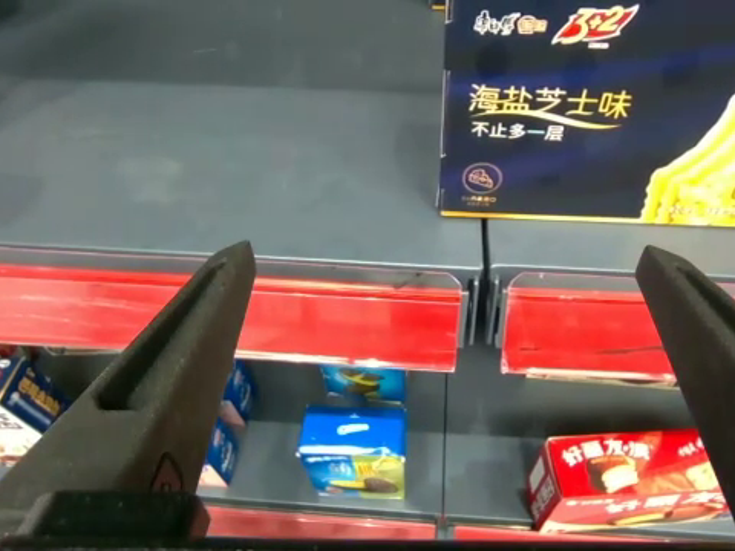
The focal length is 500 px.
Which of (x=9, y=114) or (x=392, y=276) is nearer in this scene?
(x=392, y=276)

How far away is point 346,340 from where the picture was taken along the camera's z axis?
226mm

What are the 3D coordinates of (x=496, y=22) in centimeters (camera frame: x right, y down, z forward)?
(4.3, -8.5, 16.4)

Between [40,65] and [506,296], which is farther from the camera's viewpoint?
[40,65]

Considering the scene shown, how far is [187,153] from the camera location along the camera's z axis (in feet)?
0.904

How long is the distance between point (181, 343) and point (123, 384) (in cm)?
1.2

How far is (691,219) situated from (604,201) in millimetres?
43

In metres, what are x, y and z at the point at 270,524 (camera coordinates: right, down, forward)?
(-0.102, 0.264, 0.541)

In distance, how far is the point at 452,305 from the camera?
211 millimetres

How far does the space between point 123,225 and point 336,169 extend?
103mm

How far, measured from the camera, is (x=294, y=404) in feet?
1.982

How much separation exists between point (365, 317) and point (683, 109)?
0.149 metres

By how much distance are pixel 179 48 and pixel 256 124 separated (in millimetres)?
111

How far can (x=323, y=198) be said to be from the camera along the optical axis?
0.246 m

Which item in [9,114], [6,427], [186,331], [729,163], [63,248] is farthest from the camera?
[6,427]

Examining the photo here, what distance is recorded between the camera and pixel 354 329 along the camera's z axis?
0.732ft

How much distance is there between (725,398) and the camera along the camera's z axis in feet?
0.277

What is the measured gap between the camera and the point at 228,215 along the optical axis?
0.800ft

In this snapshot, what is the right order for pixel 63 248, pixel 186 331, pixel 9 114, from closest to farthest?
pixel 186 331
pixel 63 248
pixel 9 114

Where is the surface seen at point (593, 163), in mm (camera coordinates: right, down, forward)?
(93, -46, 198)

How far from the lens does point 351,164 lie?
0.853 ft

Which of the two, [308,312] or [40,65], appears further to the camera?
[40,65]

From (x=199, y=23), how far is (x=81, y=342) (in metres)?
0.243
